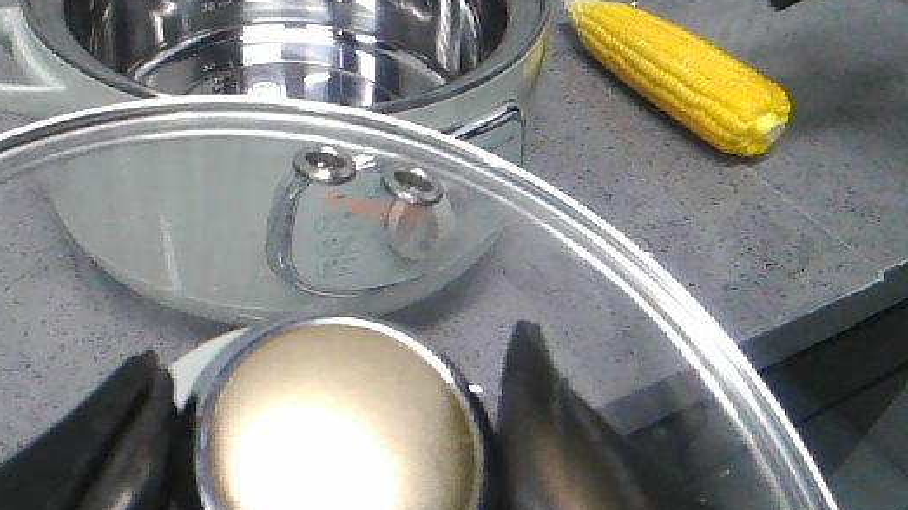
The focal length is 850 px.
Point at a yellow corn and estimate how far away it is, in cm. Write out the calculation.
Location: (702, 85)
Endpoints: (652, 101), (693, 35)
Size in pixels = √((693 - 652)² + (101 - 35)²) = 78 px
Actual size ≈ 4.7 cm
Depth = focal length · actual size / size in pixels = 850 · 4.7 / 78 = 51.2 cm
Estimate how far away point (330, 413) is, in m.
0.110
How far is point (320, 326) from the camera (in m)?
0.119
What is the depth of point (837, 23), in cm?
65.9
